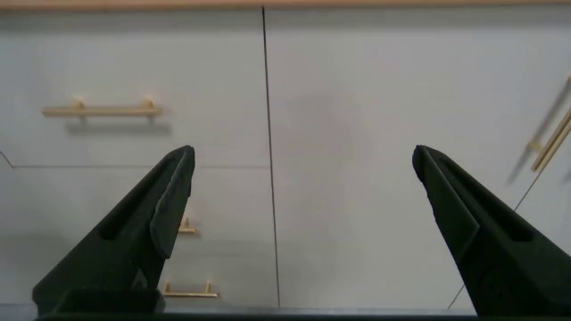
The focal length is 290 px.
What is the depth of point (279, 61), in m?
0.324
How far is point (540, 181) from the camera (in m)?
0.447
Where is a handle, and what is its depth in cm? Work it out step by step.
Position in the image: (74, 111)
Opposite edges: (43, 108), (159, 107)
Apparent size = √((159 - 43)² + (108 - 107)²) = 116 px
Physical size ≈ 14.6 cm
Distance = focal length · physical size / apparent size = 290 · 14.6 / 116 = 36.5 cm
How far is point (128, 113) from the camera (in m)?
0.355
